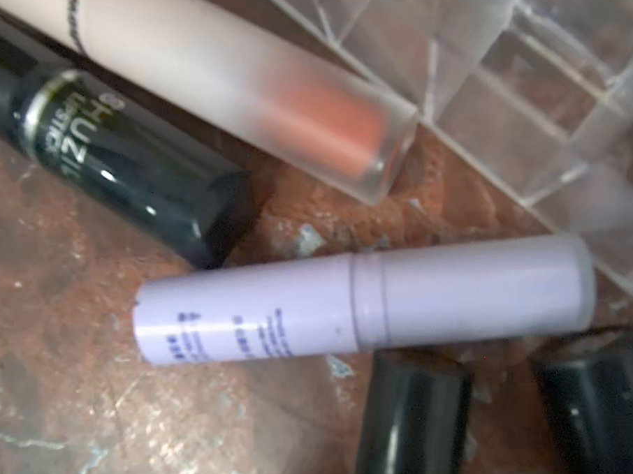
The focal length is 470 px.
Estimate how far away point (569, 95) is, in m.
0.088
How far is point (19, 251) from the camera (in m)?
0.108
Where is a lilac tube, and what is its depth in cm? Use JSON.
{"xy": [497, 288], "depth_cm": 8.1}
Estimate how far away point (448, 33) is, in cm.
9.1
